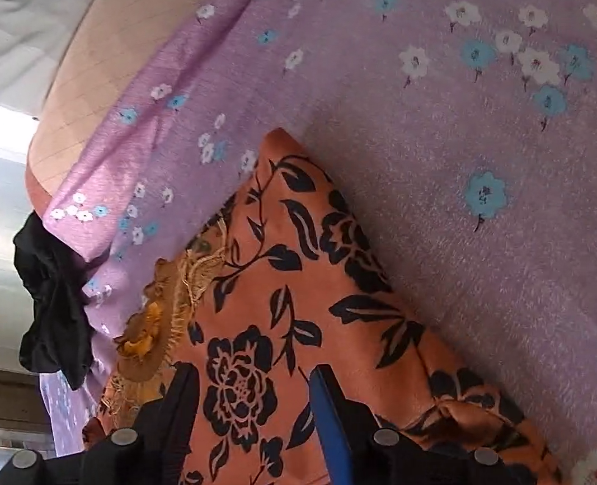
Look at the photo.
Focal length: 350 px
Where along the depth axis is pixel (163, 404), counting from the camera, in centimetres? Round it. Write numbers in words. eight centimetres
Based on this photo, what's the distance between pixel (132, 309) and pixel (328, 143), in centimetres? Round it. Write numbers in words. twenty-nine centimetres
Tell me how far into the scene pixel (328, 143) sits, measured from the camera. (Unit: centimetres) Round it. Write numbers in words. twenty-two centimetres
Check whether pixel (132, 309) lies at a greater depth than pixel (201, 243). yes
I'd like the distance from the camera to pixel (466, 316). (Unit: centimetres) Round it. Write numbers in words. thirteen centimetres
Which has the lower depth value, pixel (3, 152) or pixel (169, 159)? pixel (169, 159)
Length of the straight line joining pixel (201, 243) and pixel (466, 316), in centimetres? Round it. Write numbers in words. twenty centimetres
